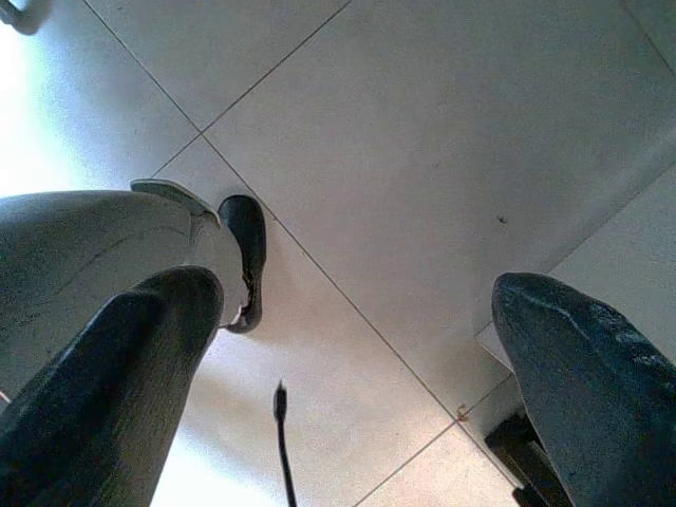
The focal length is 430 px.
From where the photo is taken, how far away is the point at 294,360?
645 mm

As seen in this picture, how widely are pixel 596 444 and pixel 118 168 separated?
25.49 inches

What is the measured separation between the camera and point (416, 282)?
25.18 inches

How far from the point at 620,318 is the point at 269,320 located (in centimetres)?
59.3

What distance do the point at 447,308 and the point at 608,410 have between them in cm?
60.0

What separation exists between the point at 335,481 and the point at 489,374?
0.296 metres

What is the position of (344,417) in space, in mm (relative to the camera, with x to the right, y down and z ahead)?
(10, 262, 662)

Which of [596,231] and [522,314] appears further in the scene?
[596,231]

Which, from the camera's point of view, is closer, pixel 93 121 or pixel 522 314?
pixel 522 314

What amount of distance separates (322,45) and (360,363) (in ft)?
1.525

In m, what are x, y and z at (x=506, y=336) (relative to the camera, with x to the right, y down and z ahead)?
(0.038, 0.020, 0.096)

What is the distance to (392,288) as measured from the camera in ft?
2.096

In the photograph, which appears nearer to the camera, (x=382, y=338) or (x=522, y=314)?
(x=522, y=314)

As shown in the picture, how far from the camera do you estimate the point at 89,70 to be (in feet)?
1.905

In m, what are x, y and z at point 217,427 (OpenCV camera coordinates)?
(-0.185, 0.272, 0.651)

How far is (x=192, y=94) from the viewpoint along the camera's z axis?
59.1cm

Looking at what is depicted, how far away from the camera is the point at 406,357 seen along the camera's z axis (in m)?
0.655

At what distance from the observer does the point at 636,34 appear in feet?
2.041

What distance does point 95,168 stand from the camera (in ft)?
1.947

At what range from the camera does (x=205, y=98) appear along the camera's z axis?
59.2cm
